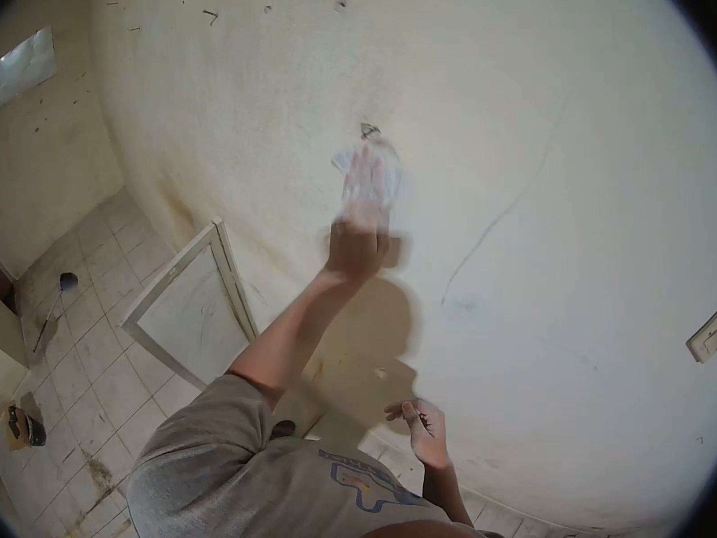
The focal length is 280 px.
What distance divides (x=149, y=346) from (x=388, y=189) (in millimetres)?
735

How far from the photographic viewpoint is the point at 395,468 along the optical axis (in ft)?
3.713

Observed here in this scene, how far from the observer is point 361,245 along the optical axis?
34.7cm

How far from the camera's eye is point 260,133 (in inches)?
16.89

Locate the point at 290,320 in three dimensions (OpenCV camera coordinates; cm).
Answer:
(-9.5, 7.2, 37.3)

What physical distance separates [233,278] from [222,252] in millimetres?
147

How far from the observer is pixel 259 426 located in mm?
285

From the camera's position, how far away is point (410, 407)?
0.381m

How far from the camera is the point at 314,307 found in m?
0.367

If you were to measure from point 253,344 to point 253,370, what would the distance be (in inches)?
1.61

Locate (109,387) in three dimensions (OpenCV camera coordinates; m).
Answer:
(-1.346, 0.665, 0.934)

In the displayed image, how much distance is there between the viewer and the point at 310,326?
37.7cm

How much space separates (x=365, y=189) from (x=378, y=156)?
4.6 cm

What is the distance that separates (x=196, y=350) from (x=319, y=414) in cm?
72.7

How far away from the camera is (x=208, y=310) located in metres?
0.868

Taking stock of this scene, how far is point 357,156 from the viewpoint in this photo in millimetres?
340

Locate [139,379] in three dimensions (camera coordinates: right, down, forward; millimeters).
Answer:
(-1179, 614, 1053)
